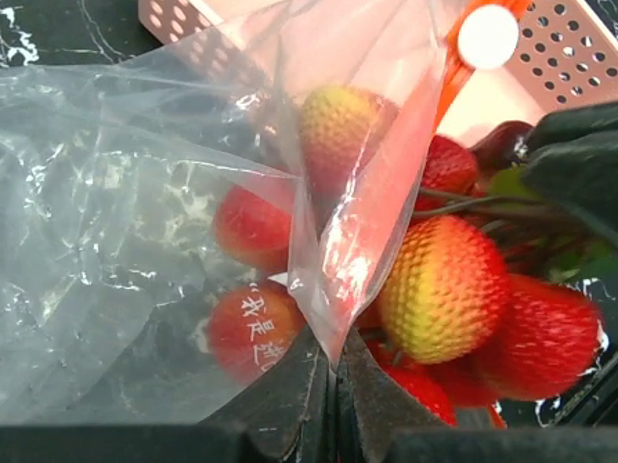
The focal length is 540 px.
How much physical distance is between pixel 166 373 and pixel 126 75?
169 mm

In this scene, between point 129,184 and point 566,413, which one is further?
point 566,413

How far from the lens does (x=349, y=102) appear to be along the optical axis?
0.151 m

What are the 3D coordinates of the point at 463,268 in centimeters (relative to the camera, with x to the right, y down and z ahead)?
(4.0, 1.0, 13.6)

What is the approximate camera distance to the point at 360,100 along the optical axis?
0.151m

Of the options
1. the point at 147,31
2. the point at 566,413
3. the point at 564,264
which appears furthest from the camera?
the point at 566,413

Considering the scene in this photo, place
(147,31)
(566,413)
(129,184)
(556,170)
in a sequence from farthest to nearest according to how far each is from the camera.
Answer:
(566,413) > (147,31) > (129,184) > (556,170)

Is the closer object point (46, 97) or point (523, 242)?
point (523, 242)

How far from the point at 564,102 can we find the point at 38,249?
387 mm

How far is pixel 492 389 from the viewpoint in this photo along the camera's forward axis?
0.163m

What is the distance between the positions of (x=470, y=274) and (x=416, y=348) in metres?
0.024

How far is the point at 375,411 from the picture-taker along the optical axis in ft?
0.268

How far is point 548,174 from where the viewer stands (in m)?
0.137

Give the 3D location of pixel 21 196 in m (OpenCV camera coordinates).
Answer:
(-0.154, -0.018, 0.299)

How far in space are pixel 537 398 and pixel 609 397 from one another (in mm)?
328

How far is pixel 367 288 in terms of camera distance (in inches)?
4.77

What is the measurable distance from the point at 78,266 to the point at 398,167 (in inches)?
8.83

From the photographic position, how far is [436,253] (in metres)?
0.137

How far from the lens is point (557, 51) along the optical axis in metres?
0.396

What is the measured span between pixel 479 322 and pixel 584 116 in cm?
6.2

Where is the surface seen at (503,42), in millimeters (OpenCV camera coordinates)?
(53, -51, 147)

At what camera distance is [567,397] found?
16.14 inches
